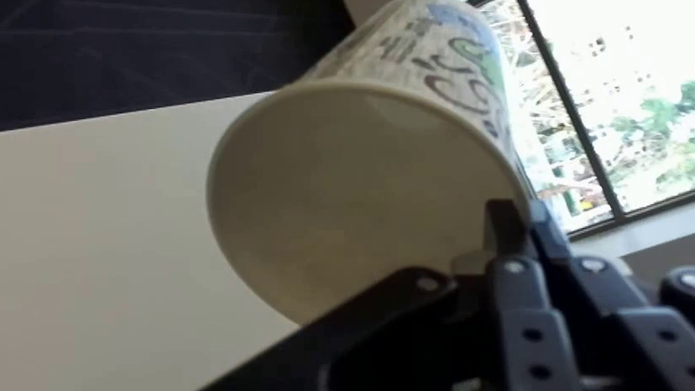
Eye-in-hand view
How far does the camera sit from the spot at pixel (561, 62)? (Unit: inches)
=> roughly 102.3 inches
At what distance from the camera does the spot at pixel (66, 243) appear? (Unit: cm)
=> roughly 37.9 centimetres
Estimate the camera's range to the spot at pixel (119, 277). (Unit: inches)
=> roughly 15.9 inches
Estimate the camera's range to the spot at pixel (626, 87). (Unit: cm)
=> roughly 252.2 centimetres
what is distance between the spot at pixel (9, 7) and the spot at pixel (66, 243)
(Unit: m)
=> roughly 1.293 metres
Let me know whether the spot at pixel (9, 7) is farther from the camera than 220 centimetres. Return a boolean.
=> false
